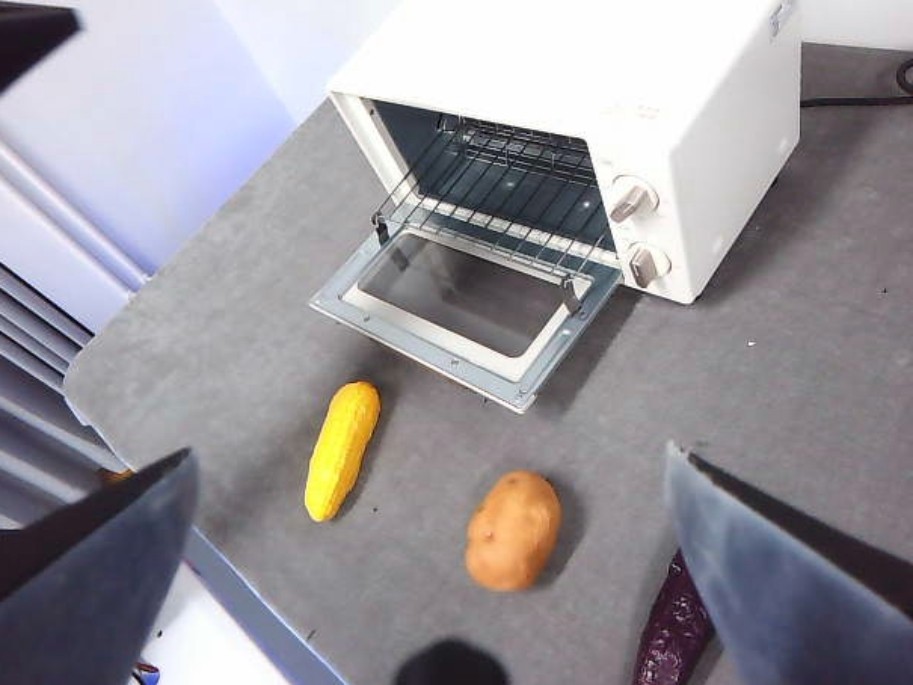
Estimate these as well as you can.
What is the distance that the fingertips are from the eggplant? 14.9 inches
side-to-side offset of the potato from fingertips right by 2.0 inches
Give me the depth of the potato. 19.3 inches
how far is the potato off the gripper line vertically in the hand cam down by 9.4 inches
